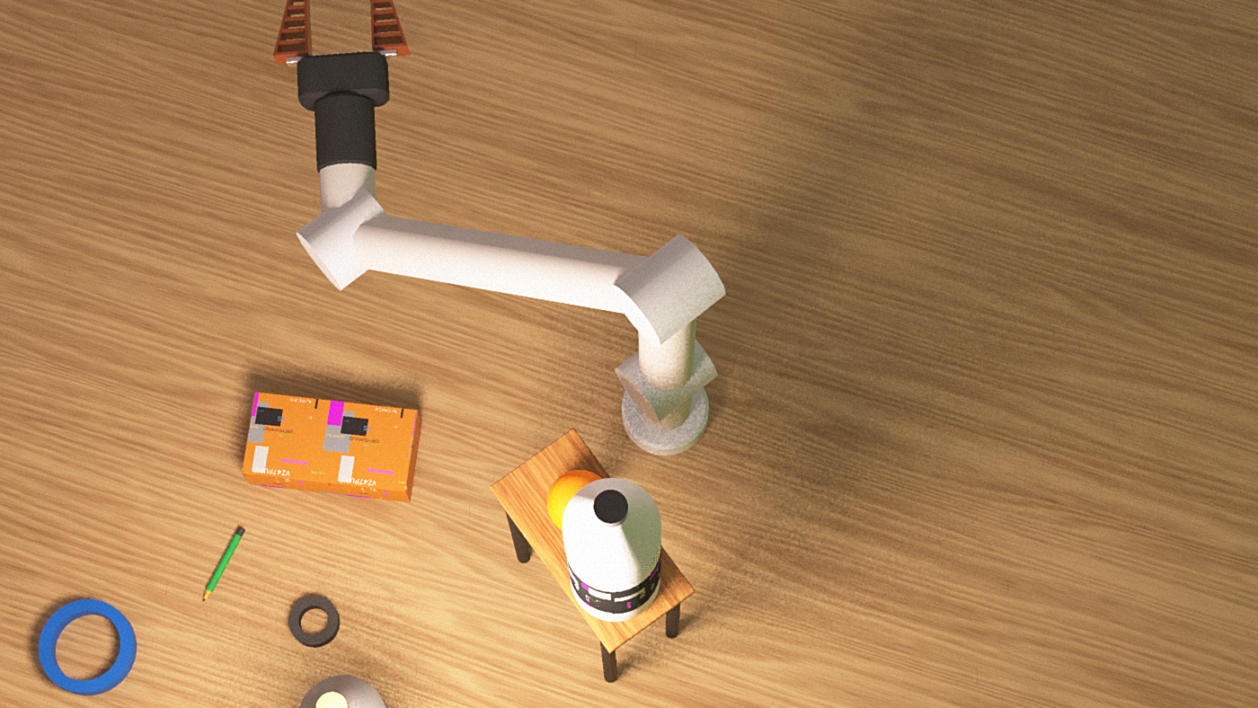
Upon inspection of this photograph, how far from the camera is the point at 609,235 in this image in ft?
9.19

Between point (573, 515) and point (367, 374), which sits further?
point (367, 374)

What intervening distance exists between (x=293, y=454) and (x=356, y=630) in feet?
0.67

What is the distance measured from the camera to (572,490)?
235.6 cm

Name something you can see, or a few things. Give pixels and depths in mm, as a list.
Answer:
- bottle (613, 548): 2129 mm

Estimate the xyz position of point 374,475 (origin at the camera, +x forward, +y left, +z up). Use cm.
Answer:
(266.5, 27.8, -13.3)

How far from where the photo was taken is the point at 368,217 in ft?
8.02

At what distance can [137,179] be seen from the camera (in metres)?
2.82

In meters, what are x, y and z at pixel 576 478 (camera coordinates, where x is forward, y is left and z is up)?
(2.363, 0.051, -0.120)

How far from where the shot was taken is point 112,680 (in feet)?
8.65

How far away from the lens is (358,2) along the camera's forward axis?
2884 mm

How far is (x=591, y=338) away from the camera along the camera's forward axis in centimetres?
276.5

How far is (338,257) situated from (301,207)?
390 millimetres

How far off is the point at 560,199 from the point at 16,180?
0.63 meters

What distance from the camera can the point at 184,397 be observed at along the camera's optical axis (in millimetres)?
2749

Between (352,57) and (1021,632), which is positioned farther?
(1021,632)

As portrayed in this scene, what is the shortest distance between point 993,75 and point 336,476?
2.931 ft

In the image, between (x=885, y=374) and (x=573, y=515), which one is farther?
(x=885, y=374)
